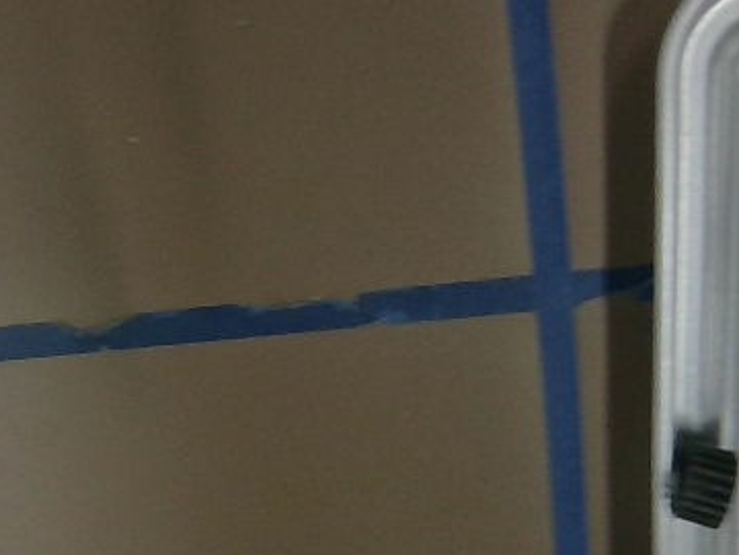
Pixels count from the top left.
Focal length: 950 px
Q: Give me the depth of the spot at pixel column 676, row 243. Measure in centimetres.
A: around 24.8 centimetres
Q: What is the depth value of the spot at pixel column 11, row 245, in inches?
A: around 10.1 inches
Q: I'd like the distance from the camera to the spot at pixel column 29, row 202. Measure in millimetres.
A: around 252 millimetres
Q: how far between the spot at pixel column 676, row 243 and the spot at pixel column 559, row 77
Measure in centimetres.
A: around 5.2 centimetres
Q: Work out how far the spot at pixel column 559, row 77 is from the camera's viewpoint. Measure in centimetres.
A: around 24.1 centimetres
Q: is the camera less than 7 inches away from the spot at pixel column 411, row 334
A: no
